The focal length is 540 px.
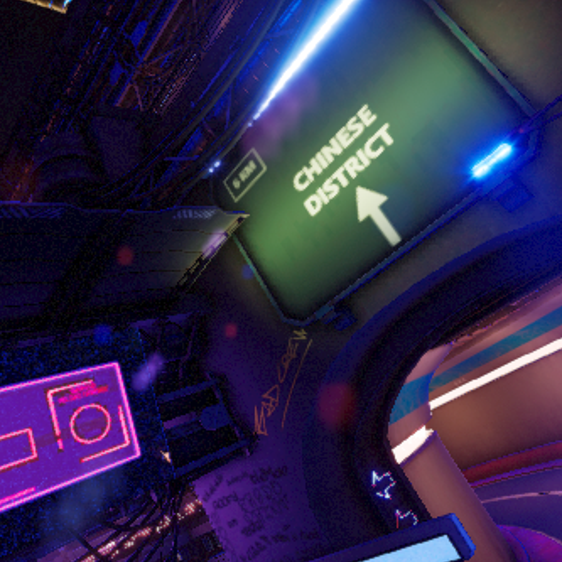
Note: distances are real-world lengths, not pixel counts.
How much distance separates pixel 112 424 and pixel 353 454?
8.74 meters

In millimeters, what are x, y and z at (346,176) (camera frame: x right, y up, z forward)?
(1533, 2638, 14388)

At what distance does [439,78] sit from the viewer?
12942 mm

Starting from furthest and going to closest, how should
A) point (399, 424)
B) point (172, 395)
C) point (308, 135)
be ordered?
point (399, 424) > point (172, 395) > point (308, 135)

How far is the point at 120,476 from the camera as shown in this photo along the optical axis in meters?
13.2

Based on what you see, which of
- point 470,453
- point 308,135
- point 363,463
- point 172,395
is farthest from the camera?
point 470,453

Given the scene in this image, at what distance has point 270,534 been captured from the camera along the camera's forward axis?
17.6 meters

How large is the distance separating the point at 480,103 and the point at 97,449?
11.8 m

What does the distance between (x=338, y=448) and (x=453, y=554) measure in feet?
21.5

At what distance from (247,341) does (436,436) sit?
15050 mm

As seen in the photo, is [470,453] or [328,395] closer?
[328,395]

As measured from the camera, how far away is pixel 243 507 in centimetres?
1818

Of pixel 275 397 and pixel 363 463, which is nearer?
pixel 275 397

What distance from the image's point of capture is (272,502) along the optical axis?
57.2ft

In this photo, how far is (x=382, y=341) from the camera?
58.1 ft

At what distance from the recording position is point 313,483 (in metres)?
16.9

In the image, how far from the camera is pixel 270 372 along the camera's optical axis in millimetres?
17069

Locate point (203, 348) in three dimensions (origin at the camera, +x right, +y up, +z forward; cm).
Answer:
(-264, -224, 1748)

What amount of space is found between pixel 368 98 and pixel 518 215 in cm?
437

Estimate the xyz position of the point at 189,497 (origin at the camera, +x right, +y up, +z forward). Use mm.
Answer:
(-6883, -15988, 38749)

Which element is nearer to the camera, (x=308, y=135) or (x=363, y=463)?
(x=308, y=135)

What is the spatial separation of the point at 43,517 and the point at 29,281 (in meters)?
5.37

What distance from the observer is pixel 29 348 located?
40.0 feet
